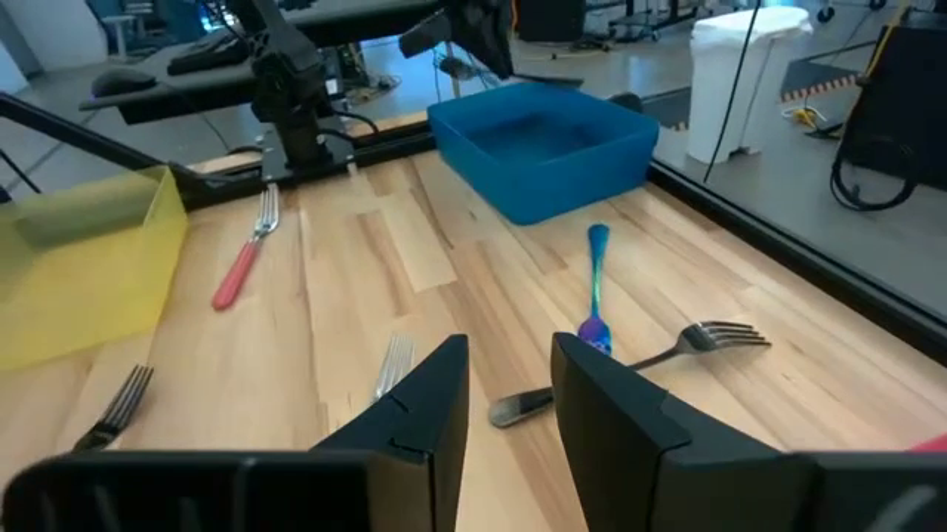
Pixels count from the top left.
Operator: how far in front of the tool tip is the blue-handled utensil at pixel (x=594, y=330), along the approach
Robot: Around 22.9 centimeters forward.
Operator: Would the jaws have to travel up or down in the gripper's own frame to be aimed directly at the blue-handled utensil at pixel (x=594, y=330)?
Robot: It's down.
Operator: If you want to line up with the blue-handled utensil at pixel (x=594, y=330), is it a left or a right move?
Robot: Hmm, right.
